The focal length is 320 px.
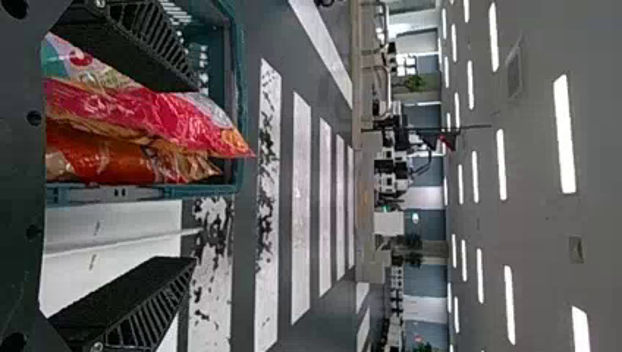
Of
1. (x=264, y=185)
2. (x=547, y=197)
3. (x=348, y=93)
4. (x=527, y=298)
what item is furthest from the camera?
(x=348, y=93)

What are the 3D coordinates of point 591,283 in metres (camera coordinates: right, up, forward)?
(2.613, -1.020, 2.936)

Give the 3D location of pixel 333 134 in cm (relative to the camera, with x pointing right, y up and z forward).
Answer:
(34.0, 60.8, 480.8)

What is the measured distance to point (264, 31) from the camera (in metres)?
2.56

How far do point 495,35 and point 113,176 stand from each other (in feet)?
23.37

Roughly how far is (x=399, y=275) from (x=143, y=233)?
15.17 metres

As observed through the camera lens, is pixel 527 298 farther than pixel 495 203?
No

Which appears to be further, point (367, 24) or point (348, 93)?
point (367, 24)

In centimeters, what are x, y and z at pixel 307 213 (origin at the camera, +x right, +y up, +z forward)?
(-4.2, -42.4, 347.5)

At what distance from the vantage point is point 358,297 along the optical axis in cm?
657.3

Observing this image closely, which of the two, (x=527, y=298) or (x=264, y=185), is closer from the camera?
(x=264, y=185)

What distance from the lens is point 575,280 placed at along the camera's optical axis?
126.38 inches

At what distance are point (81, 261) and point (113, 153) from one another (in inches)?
7.72

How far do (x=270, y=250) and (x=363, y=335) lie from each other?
5.58m

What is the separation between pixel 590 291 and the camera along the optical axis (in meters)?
2.96

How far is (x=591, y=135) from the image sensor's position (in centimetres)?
288.7

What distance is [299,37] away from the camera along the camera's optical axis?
3377 mm

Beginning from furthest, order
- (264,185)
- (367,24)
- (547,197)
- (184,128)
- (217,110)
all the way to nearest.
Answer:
(367,24) → (547,197) → (264,185) → (217,110) → (184,128)

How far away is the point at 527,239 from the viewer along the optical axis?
4.52 meters

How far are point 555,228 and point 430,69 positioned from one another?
40.183ft

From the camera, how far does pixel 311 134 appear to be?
3.71m

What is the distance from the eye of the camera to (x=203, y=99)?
276 mm

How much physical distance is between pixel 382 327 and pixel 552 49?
1010.7cm
